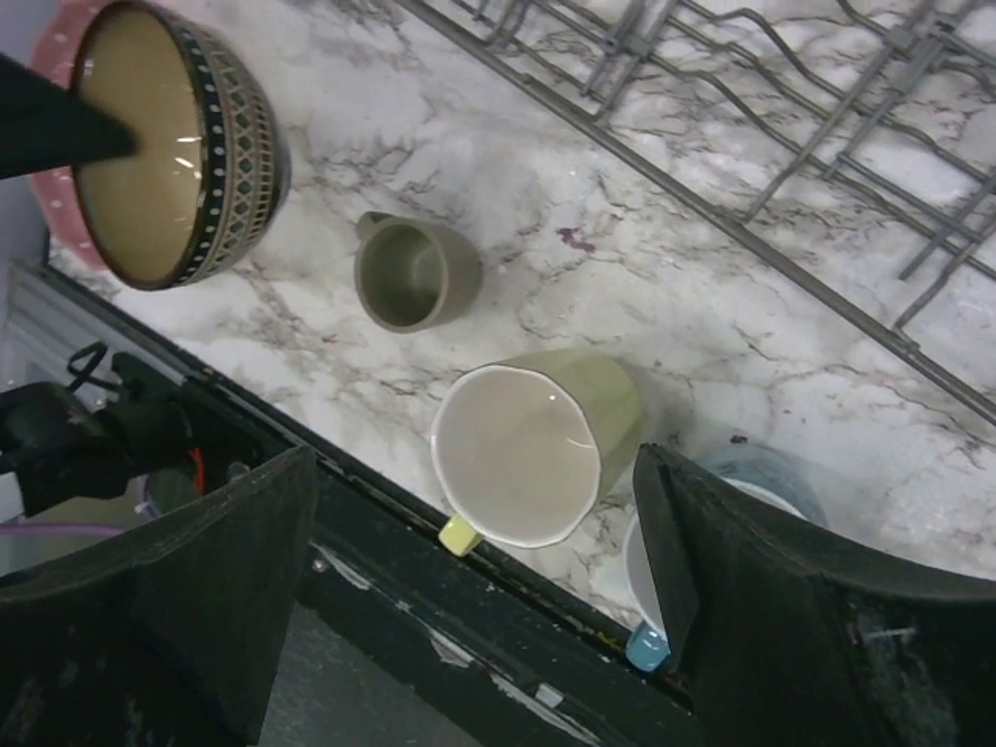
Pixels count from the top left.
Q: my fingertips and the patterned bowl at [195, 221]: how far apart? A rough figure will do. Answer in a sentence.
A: The Euclidean distance from the gripper fingertips to the patterned bowl at [195, 221] is 16 centimeters.
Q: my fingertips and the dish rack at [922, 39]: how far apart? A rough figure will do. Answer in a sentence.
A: The Euclidean distance from the gripper fingertips to the dish rack is 28 centimeters.
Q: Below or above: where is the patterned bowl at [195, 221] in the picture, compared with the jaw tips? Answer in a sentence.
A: The patterned bowl at [195, 221] appears above the jaw tips in the picture.
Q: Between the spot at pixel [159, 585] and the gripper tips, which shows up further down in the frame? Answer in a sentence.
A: The spot at pixel [159, 585] is further down in the frame.
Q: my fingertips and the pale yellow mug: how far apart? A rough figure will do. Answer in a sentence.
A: The Euclidean distance from the gripper fingertips to the pale yellow mug is 15 centimeters.
